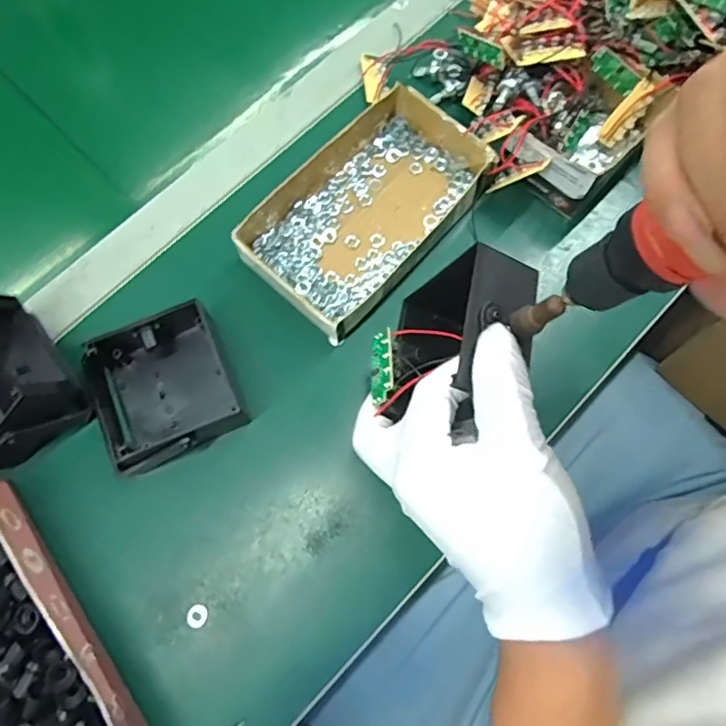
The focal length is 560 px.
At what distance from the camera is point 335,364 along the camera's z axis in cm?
40.0

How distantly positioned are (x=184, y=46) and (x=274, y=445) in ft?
1.983

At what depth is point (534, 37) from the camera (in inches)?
16.16

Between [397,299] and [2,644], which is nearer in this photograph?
[2,644]

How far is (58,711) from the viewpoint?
0.305 m

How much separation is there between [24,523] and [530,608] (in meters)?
0.307

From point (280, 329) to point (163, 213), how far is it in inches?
5.23

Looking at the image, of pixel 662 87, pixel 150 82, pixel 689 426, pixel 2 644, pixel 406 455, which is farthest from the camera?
pixel 150 82

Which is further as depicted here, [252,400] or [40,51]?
[40,51]

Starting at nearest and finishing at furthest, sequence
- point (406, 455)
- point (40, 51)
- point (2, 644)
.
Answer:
point (406, 455) < point (2, 644) < point (40, 51)

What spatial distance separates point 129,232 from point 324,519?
0.861ft

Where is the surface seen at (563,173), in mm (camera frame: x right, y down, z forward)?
(141, -133, 394)

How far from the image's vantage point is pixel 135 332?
374mm

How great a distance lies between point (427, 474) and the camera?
273mm

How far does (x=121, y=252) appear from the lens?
0.425 metres

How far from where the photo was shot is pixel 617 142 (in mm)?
426

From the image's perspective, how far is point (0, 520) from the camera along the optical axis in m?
0.334

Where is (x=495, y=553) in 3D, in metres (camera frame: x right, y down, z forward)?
(0.058, 0.083, 0.244)

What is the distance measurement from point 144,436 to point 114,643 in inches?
5.04

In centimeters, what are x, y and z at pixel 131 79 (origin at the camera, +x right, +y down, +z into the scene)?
(-30.2, -37.0, 73.0)

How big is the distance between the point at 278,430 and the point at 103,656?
169 mm

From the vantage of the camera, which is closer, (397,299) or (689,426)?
(397,299)

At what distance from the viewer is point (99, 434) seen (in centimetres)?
38.1
